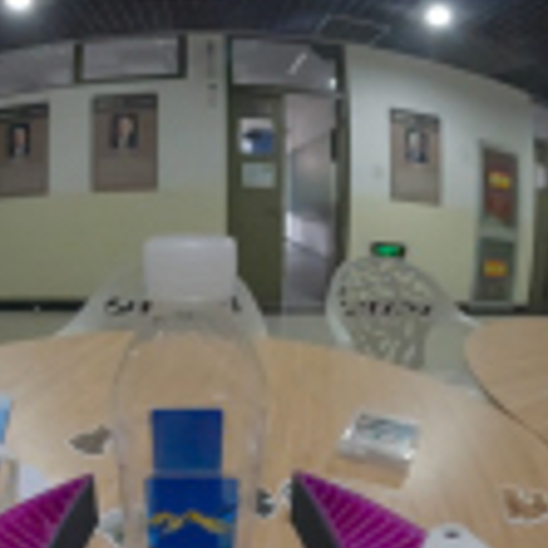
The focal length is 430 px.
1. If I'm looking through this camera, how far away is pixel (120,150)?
3919 millimeters
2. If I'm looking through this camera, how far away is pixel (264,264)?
4417 millimeters
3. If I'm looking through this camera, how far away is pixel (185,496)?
129 millimeters
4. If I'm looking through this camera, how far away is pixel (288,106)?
4233 millimeters
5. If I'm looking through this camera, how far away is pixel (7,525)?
92 millimeters
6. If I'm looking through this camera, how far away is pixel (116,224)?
4009 millimeters
